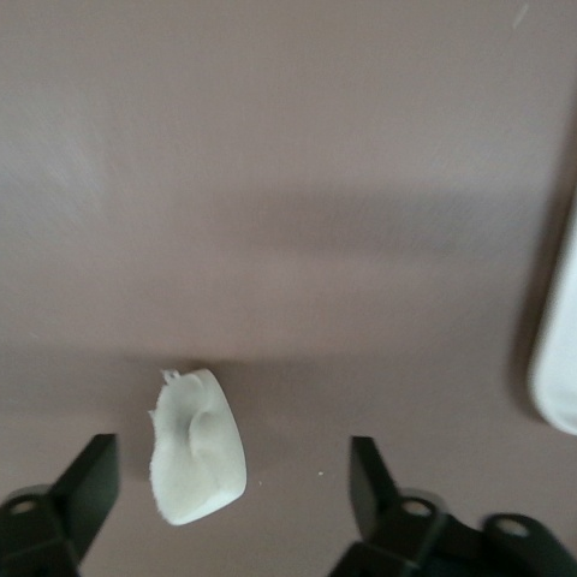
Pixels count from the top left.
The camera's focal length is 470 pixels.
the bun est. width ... 4.2 centimetres
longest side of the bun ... 6.7 centimetres
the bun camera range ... 21.4 centimetres
